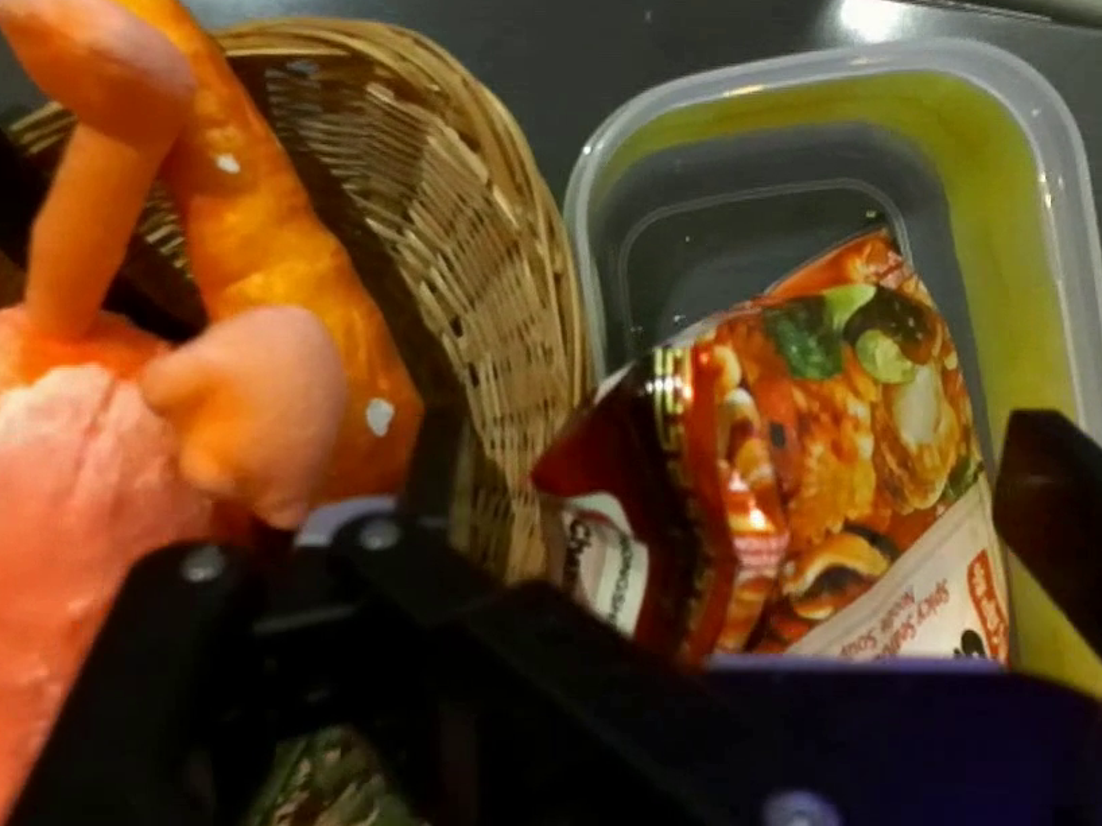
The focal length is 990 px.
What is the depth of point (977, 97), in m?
0.227
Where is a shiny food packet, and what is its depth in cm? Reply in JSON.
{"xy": [763, 484], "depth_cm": 18.0}
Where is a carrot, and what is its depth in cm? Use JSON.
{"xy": [266, 251], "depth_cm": 19.8}
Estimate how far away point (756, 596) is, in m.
0.164
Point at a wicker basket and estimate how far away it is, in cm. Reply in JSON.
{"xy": [403, 140], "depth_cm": 23.2}
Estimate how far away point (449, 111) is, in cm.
20.8
